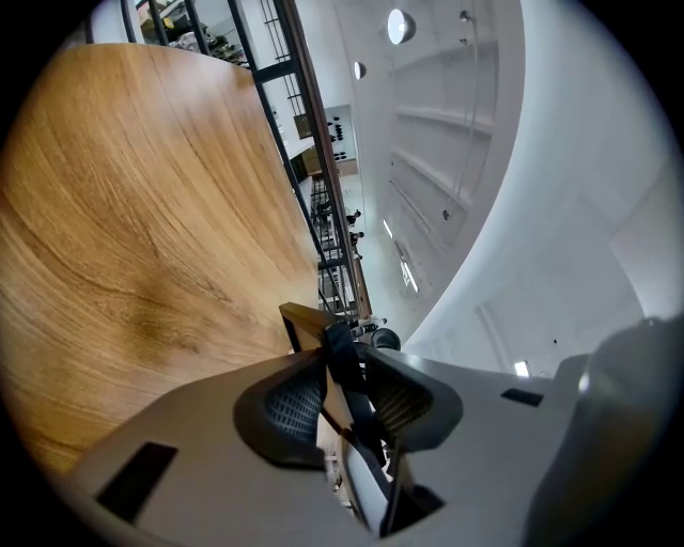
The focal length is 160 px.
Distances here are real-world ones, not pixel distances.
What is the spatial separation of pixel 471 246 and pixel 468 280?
79.2 cm

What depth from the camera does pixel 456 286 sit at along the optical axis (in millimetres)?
1906

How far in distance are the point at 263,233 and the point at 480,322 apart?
3927mm

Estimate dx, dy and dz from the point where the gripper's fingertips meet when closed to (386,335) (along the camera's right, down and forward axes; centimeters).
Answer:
(24.2, 31.2, 74.9)

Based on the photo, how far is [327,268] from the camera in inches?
52.61

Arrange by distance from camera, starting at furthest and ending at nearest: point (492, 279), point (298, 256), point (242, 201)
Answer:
point (492, 279), point (298, 256), point (242, 201)

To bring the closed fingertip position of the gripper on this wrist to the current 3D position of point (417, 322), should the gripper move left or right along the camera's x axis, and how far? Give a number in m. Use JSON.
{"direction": "right", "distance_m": 1.617}

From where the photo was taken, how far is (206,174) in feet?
0.653

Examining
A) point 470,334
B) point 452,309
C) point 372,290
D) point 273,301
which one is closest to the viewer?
point 273,301

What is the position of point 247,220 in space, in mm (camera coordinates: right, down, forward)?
(-210, -113, 320)

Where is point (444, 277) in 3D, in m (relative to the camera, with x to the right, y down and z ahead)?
(1.337, 0.075, 1.911)

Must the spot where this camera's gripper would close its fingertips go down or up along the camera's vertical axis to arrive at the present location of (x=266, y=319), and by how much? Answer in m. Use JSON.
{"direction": "down", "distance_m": 0.056}

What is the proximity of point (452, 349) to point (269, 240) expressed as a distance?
5.134 metres

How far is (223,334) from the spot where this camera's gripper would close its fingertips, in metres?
0.213

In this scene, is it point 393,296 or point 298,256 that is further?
point 393,296

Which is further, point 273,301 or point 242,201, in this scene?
point 273,301

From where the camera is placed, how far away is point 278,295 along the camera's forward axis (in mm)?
420

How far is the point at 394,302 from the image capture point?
5315 mm

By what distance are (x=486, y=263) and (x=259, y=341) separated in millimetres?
2339

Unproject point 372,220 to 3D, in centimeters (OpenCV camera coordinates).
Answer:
(112.2, -188.7, 574.9)

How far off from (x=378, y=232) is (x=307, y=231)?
17.136 feet

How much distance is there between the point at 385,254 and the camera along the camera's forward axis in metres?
5.567

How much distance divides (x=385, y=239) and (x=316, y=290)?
17.186 ft

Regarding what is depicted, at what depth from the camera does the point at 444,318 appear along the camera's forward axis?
3004 mm

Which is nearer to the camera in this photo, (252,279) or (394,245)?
(252,279)

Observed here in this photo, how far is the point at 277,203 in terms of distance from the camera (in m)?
0.502

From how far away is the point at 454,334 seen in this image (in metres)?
3.572
